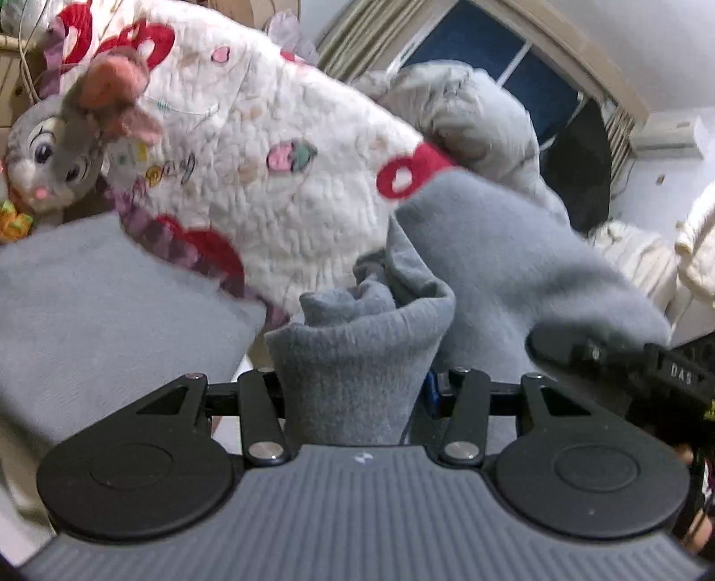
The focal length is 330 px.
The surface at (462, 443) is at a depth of 6 centimetres.
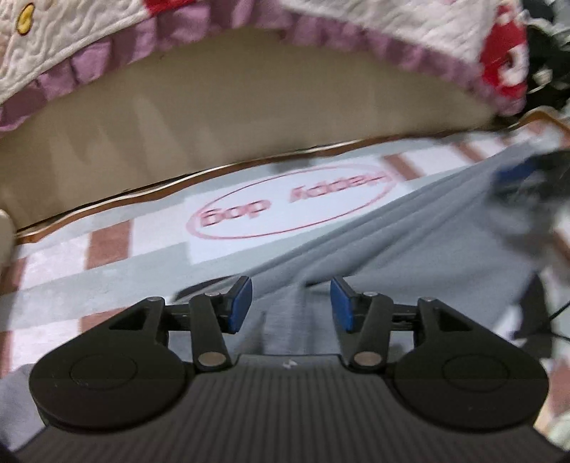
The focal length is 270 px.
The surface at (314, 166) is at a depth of 40 centimetres.
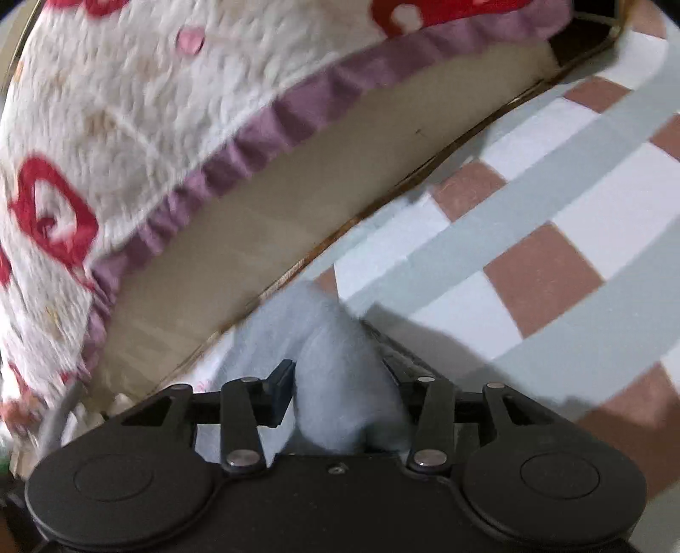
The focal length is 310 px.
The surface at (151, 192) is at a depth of 32 centimetres.
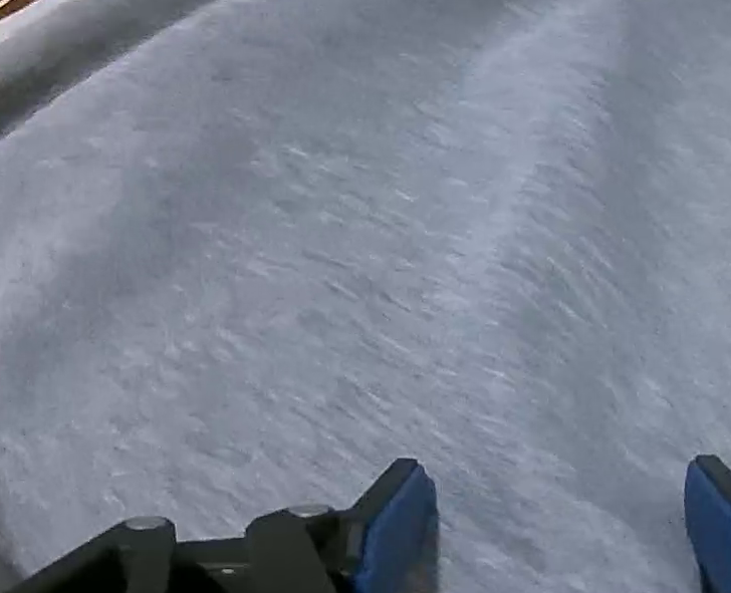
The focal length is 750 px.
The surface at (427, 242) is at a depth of 19 centimetres.
